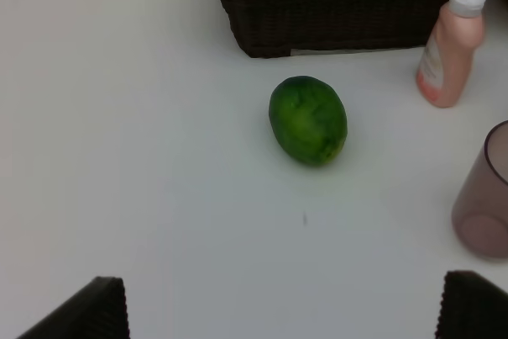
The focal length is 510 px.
alignment offset from the tool axis to the dark brown basket at (357, 12): 8cm right; 2cm up
fingertip-to-mauve cup at (500, 193) lateral offset: 15cm right
gap fingertips the pink white-capped bottle at (449, 50): 38cm
claw tip to the green round fruit at (306, 120) distance: 31cm
the dark brown basket at (357, 12) offset from fingertips along pointing direction: 40cm
depth reading for the mauve cup at (500, 193): 33cm
